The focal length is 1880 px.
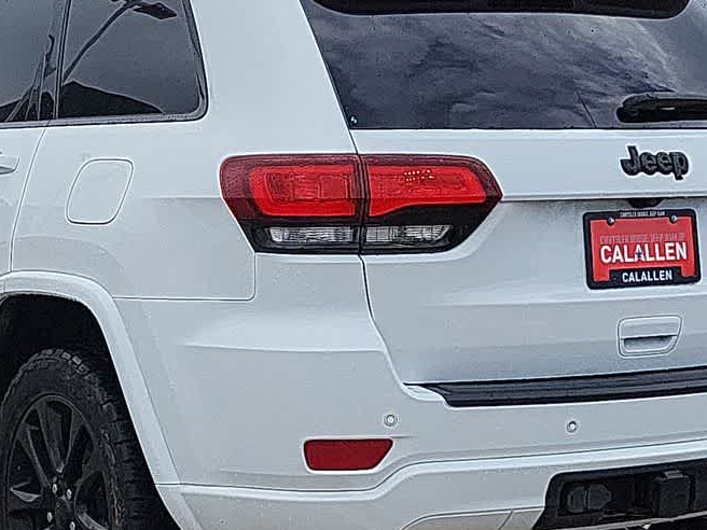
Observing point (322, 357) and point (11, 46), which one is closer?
point (322, 357)

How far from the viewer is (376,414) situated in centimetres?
392

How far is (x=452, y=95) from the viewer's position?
4.19 m

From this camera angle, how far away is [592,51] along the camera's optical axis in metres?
4.50

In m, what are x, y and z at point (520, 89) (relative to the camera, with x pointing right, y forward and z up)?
(0.38, 4.28, 0.40)

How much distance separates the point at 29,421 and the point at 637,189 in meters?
1.57

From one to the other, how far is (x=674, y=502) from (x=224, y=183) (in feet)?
4.04

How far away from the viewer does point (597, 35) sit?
4.55 m

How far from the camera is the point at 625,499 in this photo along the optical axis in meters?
4.19

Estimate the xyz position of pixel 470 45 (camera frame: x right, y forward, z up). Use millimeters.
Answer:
(267, 4327, 502)

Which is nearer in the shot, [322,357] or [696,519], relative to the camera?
[322,357]

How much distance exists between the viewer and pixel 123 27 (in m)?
4.67

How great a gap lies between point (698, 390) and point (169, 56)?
145 centimetres

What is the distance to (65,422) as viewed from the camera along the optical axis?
449cm

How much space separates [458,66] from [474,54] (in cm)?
7

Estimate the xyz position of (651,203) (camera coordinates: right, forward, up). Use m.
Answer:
(0.67, 4.30, 0.14)

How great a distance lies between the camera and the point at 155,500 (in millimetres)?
4225

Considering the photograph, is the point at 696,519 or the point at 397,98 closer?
the point at 397,98

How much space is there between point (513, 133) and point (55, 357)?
122cm

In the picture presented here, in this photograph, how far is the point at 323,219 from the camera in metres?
3.94

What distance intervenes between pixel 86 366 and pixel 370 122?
0.92 m
